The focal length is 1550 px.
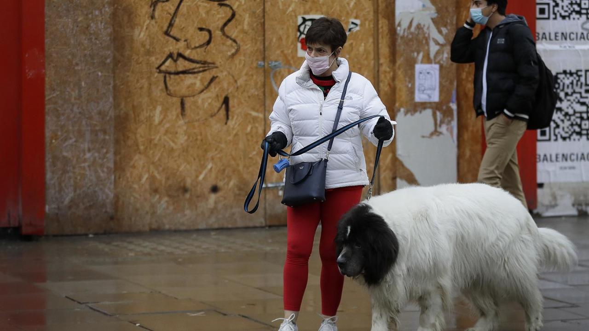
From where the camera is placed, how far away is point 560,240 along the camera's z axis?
10142mm

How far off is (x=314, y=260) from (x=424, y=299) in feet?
17.5

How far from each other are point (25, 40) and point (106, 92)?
109 centimetres

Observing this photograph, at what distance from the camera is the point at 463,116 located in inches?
735

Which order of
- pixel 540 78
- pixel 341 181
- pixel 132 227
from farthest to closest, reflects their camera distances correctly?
pixel 132 227 → pixel 540 78 → pixel 341 181

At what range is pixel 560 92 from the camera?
62.2 ft

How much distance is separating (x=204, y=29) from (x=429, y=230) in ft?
27.6

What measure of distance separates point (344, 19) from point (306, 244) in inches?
341

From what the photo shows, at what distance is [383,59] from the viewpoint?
59.7ft

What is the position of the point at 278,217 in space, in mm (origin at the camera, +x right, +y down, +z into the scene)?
(-188, 602, 17864)

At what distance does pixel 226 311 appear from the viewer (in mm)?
10967

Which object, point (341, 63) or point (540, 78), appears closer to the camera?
point (341, 63)

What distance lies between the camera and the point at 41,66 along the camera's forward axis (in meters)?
16.0

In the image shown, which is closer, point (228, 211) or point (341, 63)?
point (341, 63)

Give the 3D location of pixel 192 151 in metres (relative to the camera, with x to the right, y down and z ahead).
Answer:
(-1.13, -0.16, 17.23)

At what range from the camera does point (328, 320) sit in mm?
9689

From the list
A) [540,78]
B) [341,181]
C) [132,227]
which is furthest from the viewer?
[132,227]

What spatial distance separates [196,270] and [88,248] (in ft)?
6.92

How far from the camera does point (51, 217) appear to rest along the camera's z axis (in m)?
16.4

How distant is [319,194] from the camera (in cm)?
927

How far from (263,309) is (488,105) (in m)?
3.04

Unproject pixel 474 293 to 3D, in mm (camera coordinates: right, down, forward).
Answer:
(1168, 836, 10075)
